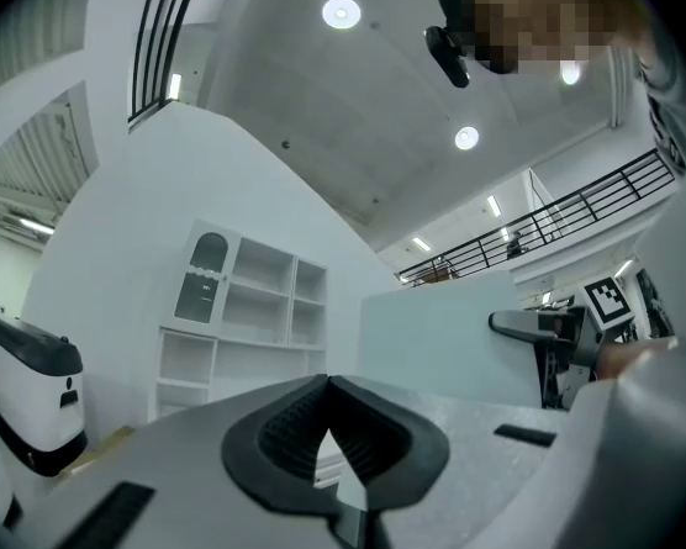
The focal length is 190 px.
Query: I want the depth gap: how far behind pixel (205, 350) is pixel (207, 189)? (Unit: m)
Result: Pixel (207, 189) is 0.37 m farther back.
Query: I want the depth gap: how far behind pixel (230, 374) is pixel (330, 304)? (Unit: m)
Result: Pixel (330, 304) is 0.74 m farther back.
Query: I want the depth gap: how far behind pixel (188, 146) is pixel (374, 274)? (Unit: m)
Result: Pixel (374, 274) is 1.10 m farther back.
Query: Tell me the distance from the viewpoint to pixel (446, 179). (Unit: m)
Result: Maybe 4.98 m.
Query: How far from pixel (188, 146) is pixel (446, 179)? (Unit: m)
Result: It comes to 6.07 m.
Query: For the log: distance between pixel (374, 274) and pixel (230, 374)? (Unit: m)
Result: Looks like 1.89 m.
